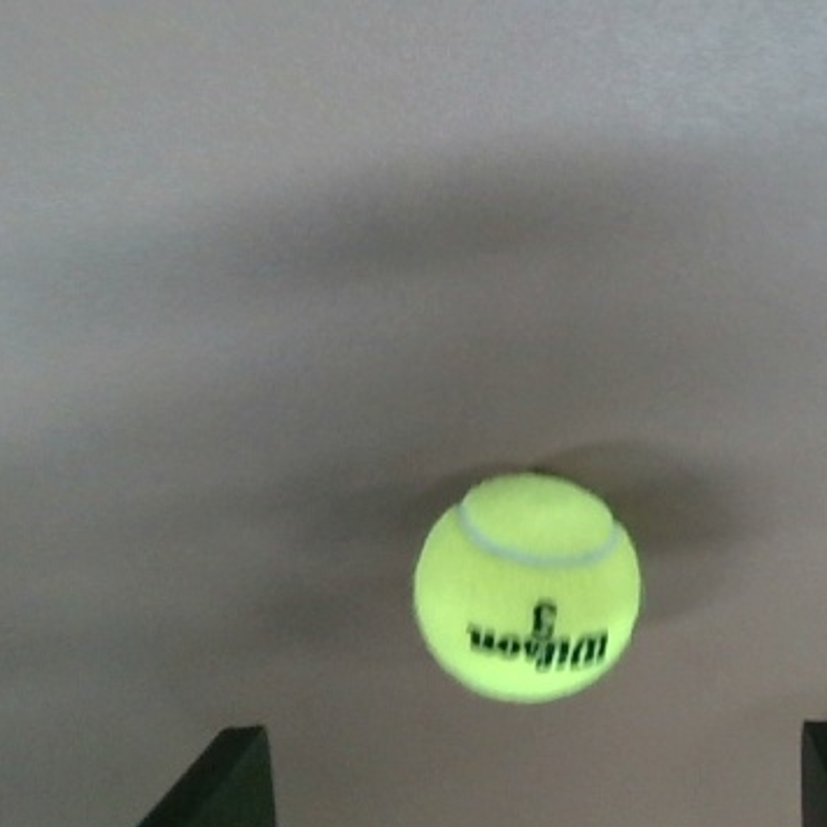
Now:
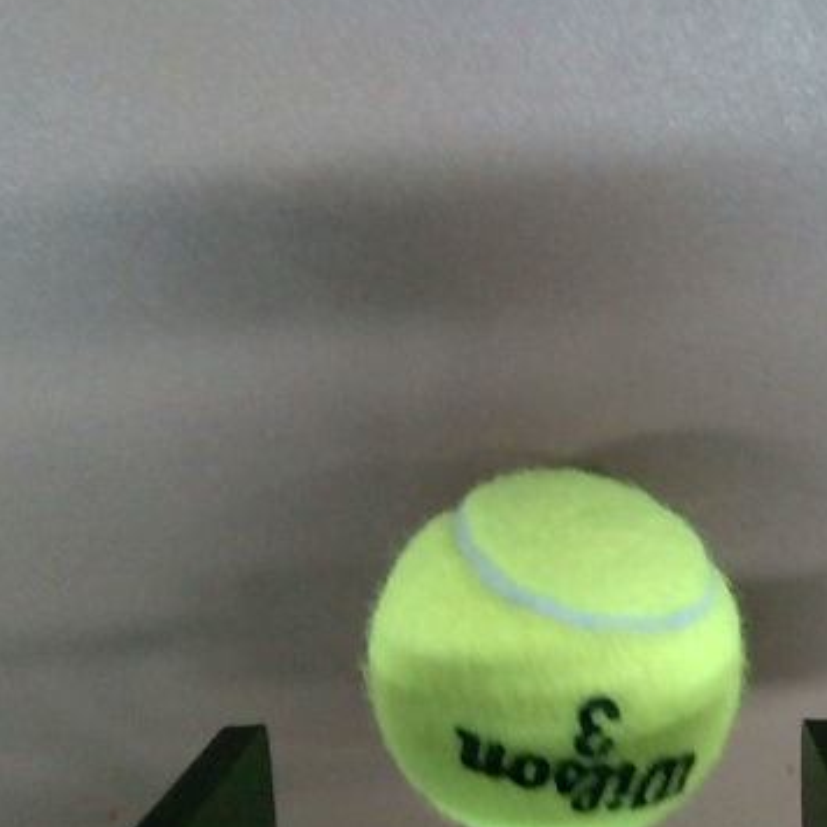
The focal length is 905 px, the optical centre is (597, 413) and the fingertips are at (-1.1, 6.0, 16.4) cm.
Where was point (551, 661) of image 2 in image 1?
[515, 584]
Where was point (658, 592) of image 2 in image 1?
[577, 543]
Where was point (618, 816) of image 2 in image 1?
[562, 674]
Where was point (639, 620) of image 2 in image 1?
[565, 559]
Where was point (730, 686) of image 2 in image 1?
[627, 596]
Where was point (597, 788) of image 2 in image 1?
[548, 656]
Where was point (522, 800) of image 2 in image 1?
[506, 664]
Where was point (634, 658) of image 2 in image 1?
[563, 580]
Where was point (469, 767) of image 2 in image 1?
[475, 647]
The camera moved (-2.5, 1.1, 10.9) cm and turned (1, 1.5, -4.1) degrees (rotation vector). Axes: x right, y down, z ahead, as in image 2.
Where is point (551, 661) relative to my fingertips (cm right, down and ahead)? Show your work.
Match in image 1: (515, 584)
Lens distortion: small
Without the rotation = (515, 584) rotated by (-1, -1.5, 4.1) degrees = (478, 594)
Disparity in x = 478 − 551 = -73 px
Pixels from centre = 478 − 597 = -119 px
Depth = (focal length × move right − pixels from centre × move ahead) ÷ disparity = (905 × (-2.5) − (-119) × 10.9) ÷ (-73) = (-2262.5 − (-1297.1)) ÷ (-73) = -965.4 ÷ (-73) = 13.2 cm
Right of the camera = (x − centre x) × depth ÷ focal length = (551 − 597) × 13.2 ÷ 905 = -0.7 cm
Down from the camera = (y − centre y) × depth ÷ focal length = (661 − 413) × 13.2 ÷ 905 = 3.6 cm
Offset = (right, down, depth) − fingertips = (-0.7, 3.6, 13.2) − (-1.1, 6.0, 16.4) = (0.4, -2.4, -3.2) cm
Between the fingers? no
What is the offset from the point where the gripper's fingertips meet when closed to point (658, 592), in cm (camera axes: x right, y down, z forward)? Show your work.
Match in image 1: (577, 543)
Lens distortion: small
Without the rotation = (577, 543) rotated by (-1, -1.5, 4.1) degrees = (543, 557)
Disparity in x = 543 − 658 = -115 px
Pixels from centre = 543 − 597 = -54 px
Depth = (focal length × move right − pixels from centre × move ahead) ÷ disparity = (905 × (-2.5) − (-54) × 10.9) ÷ (-115) = (-2262.5 − (-588.6)) ÷ (-115) = -1673.9 ÷ (-115) = 14.6 cm
Right of the camera = (x − centre x) × depth ÷ focal length = (658 − 597) × 14.6 ÷ 905 = 1.0 cm
Down from the camera = (y − centre y) × depth ÷ focal length = (592 − 413) × 14.6 ÷ 905 = 2.9 cm
Offset = (right, down, depth) − fingertips = (1.0, 2.9, 14.6) − (-1.1, 6.0, 16.4) = (2.1, -3.1, -1.8) cm
Between the fingers? no
